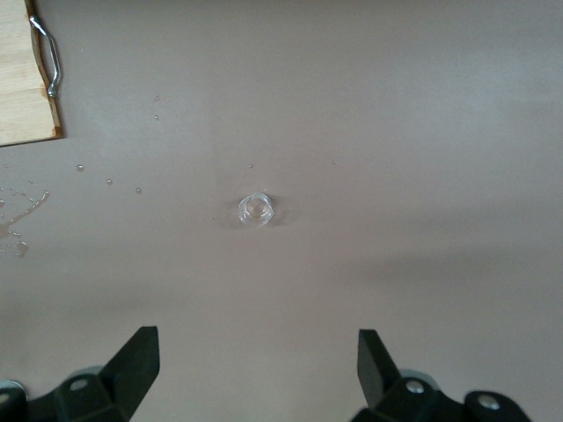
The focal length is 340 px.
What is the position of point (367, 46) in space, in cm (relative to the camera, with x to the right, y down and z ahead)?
(12.8, -25.5, 51.8)

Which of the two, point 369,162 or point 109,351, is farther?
point 109,351

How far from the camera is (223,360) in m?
0.606

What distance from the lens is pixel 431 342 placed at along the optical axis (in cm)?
59.1

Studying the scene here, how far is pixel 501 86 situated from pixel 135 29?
575 millimetres

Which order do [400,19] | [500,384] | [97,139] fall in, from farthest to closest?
[500,384] > [97,139] > [400,19]

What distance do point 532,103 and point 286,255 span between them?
0.456 m

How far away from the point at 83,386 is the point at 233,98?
0.488m

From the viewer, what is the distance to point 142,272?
1.912ft

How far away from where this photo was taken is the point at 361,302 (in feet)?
1.910

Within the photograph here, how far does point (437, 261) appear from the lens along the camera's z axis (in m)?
0.568

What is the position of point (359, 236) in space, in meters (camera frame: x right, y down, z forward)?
(0.125, 0.041, 0.565)

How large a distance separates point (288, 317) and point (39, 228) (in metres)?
0.452

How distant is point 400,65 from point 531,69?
0.201 m

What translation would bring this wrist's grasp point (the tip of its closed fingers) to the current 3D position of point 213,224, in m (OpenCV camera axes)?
(-0.106, -0.040, 0.403)

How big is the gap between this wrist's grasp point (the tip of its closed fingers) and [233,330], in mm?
463

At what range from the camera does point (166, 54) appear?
0.525 metres

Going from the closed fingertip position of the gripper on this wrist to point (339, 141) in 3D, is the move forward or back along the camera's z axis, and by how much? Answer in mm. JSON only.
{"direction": "forward", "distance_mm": 377}

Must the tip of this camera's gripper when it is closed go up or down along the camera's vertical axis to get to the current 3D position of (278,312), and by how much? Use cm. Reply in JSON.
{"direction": "down", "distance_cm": 11.4}

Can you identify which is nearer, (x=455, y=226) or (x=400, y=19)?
(x=400, y=19)

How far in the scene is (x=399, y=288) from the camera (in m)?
0.577

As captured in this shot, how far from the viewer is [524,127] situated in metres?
0.532

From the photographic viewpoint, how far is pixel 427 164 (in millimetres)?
544

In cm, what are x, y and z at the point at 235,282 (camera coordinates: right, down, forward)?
(-8.3, 12.0, 58.2)

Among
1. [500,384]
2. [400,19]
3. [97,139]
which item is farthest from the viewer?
[500,384]

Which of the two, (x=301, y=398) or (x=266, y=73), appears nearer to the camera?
(x=266, y=73)

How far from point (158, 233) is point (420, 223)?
1.427 ft
